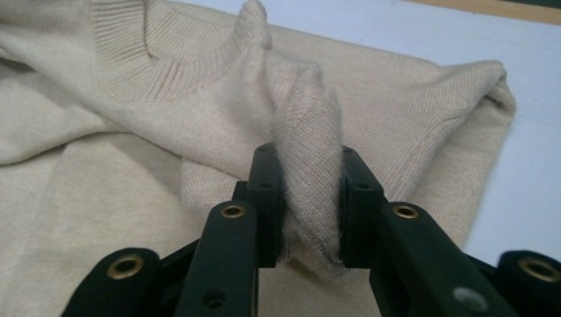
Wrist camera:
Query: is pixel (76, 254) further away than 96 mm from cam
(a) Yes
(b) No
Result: a
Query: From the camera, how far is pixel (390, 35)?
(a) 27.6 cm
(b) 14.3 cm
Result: a
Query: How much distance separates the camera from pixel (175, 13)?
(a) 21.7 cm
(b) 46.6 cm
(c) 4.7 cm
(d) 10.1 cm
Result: a
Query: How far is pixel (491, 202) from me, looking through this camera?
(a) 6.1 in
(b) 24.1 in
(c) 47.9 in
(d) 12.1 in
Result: a
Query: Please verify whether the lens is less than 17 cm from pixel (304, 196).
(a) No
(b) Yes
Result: b
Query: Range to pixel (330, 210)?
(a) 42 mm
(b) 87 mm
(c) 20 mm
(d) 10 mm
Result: b
